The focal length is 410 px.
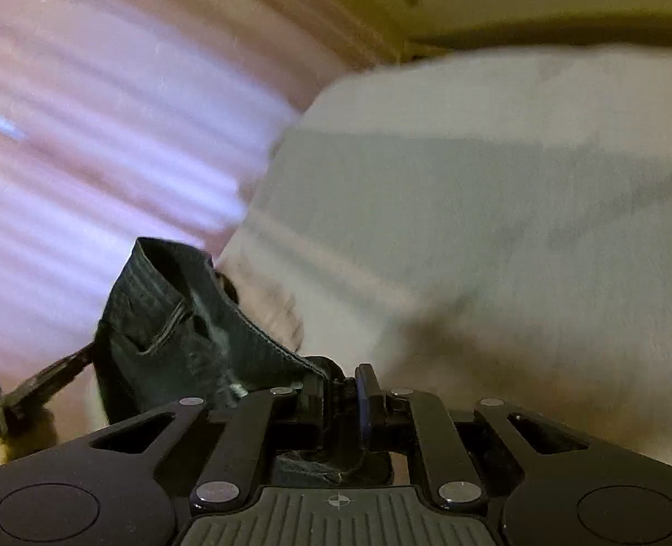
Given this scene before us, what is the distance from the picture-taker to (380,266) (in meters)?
0.709

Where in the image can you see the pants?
(162, 327)

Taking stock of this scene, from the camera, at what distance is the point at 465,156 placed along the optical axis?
63.5cm

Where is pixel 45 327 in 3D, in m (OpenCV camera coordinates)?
(-1.342, 0.252, 1.523)

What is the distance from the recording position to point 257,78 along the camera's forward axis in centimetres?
160.5

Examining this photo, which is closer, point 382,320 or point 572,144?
point 572,144

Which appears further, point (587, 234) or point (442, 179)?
point (442, 179)

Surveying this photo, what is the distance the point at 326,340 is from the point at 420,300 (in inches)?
8.74

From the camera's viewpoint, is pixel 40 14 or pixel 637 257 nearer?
pixel 637 257

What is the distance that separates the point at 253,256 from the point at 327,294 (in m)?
0.392

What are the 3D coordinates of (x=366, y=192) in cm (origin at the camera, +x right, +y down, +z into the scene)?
(6.3, -16.6, 82.4)

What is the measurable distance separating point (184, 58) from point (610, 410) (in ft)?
5.744

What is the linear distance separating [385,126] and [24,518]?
0.907 m

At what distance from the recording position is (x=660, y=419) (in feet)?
0.922

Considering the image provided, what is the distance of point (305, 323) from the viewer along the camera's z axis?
32.22 inches

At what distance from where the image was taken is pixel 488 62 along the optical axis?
0.667 metres

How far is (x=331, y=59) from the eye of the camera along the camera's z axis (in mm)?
1722

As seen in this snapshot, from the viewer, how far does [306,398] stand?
102 millimetres
